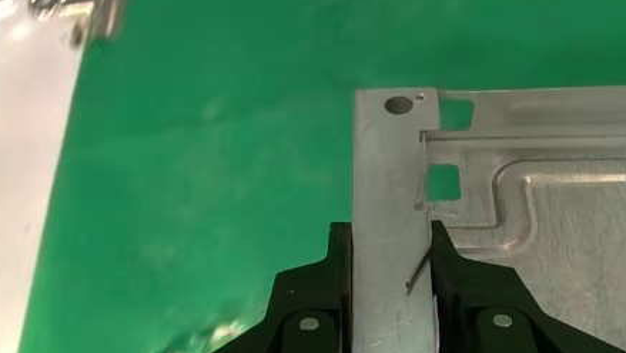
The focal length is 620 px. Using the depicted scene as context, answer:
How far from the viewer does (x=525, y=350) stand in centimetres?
10.6

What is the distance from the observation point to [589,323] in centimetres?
16.2

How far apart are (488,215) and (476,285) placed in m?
0.062

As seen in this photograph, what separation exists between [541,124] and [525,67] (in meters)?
0.045

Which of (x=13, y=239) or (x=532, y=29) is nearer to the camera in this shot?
(x=532, y=29)

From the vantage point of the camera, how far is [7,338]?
407 mm

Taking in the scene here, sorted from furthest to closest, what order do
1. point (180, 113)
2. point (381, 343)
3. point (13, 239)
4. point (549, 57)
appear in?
point (13, 239)
point (180, 113)
point (549, 57)
point (381, 343)

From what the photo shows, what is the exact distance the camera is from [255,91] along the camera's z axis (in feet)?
0.917

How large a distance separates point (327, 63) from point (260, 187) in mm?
62

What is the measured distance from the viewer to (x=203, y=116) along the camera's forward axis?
0.285m

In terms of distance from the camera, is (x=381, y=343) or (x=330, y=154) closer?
(x=381, y=343)

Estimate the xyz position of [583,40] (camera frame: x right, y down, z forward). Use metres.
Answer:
(0.100, -0.050, 0.229)

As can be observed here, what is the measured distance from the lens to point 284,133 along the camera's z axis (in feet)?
0.863

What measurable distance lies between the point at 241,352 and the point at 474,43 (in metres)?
0.176

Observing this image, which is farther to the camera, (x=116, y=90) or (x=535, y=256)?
(x=116, y=90)

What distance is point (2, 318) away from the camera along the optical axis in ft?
1.371

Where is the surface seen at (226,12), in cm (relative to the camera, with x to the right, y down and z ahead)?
(-4.2, -7.9, 31.1)

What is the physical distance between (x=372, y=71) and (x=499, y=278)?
146 mm

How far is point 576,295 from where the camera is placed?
6.58 inches

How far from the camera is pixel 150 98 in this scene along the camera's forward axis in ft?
0.993

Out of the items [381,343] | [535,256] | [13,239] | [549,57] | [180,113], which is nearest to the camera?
[381,343]

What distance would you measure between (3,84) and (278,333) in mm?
501

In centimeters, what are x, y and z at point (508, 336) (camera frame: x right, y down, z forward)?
(3.6, 2.9, 11.0)
